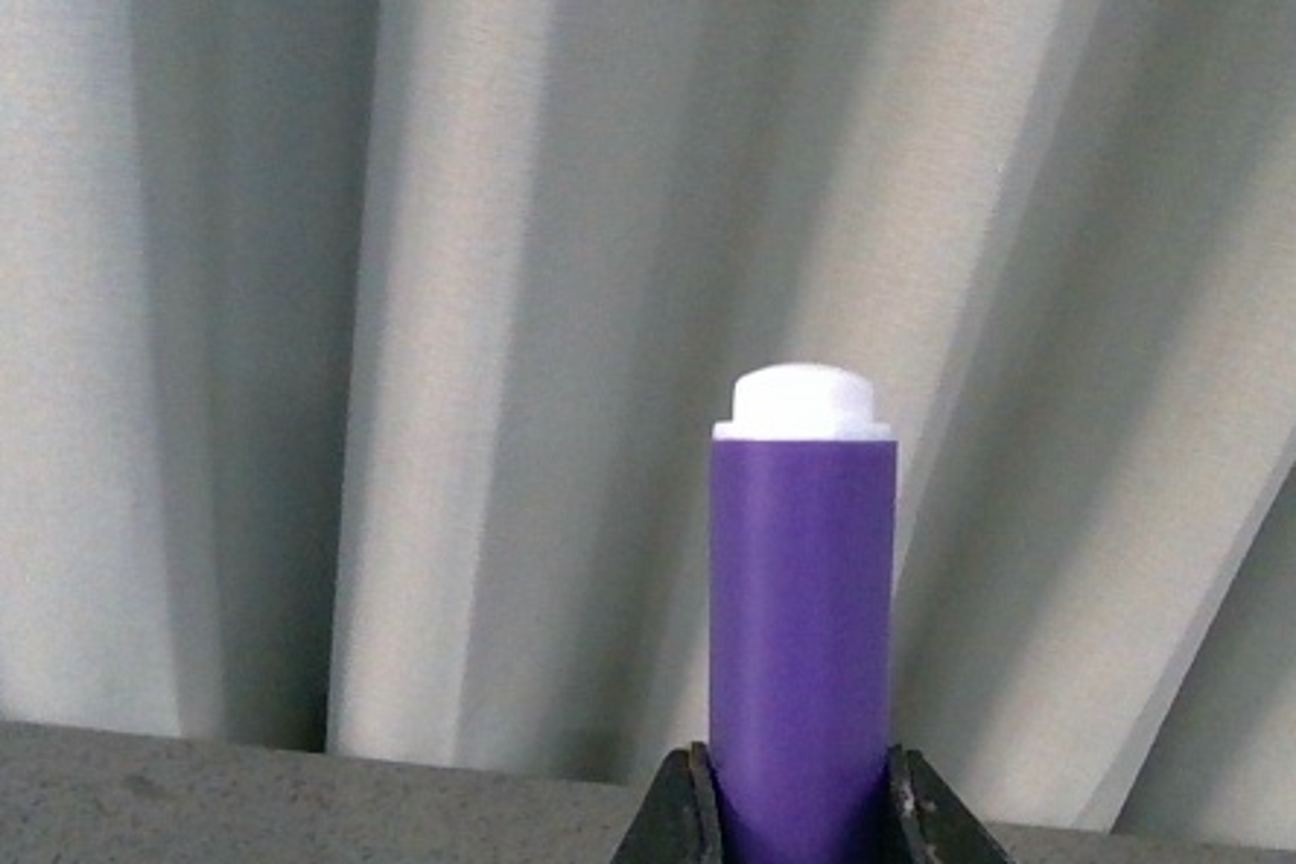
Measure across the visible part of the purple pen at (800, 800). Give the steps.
Real span ≈ 1.2 cm
Opposite edges: (722, 798), (879, 802)
Span in pixels = √((879 - 722)² + (802 - 798)²) = 157 px
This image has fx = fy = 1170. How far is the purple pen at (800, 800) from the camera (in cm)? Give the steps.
Depth = focal length · real span / span in pixels = 1170 · 1.2 / 157 = 8.9 cm
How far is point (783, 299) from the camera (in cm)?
38.9
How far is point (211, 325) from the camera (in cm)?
36.1
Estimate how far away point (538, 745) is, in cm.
45.5
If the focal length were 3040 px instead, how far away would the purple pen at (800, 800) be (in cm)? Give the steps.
Depth = focal length · real span / span in pixels = 3040 · 1.2 / 157 = 23.2 cm
